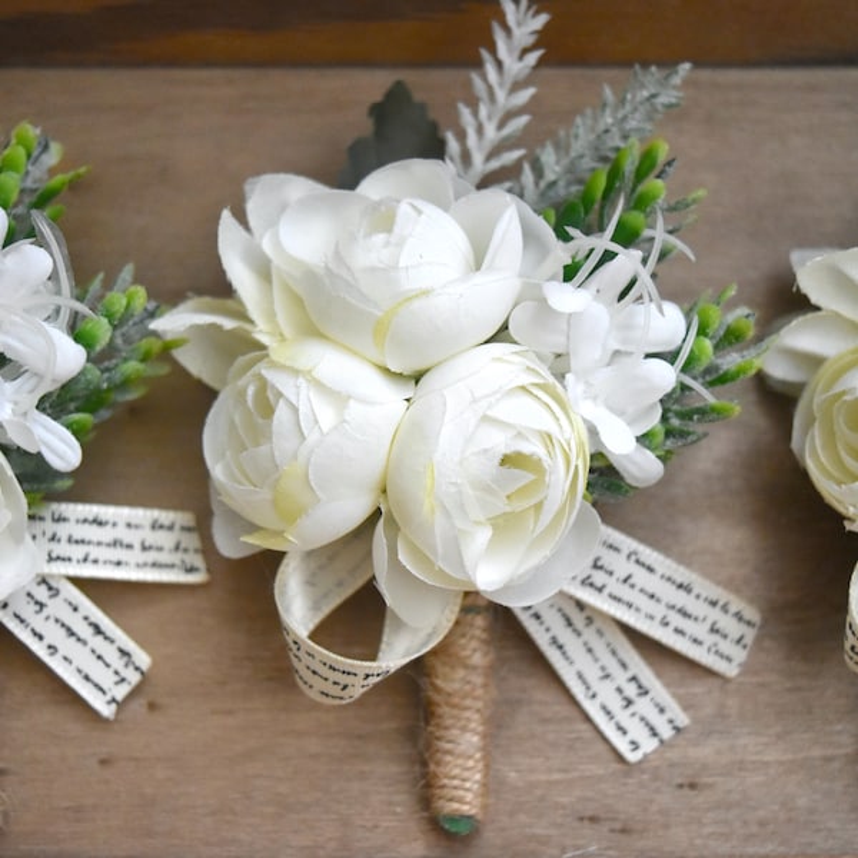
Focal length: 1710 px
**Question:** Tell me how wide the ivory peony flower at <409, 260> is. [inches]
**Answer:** 1.6 inches, roughly.

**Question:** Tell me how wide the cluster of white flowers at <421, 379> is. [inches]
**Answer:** 2.8 inches, roughly.

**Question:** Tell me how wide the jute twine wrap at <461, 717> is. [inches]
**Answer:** 0.4 inches, roughly.

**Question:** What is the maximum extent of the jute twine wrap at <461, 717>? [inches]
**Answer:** Looks like 1.4 inches.

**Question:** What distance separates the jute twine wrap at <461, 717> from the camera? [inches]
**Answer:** It's 10.0 inches away.

